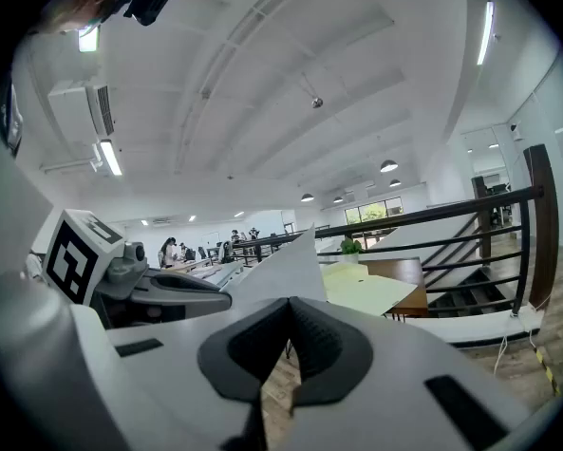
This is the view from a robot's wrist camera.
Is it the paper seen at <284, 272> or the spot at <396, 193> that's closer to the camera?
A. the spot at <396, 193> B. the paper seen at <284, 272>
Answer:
B. the paper seen at <284, 272>
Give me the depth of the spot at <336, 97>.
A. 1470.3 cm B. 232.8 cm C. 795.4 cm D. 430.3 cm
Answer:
B. 232.8 cm
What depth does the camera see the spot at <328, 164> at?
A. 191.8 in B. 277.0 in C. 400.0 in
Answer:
A. 191.8 in
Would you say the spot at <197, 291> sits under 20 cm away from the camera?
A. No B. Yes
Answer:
B. Yes
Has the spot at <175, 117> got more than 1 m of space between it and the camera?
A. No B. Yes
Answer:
B. Yes
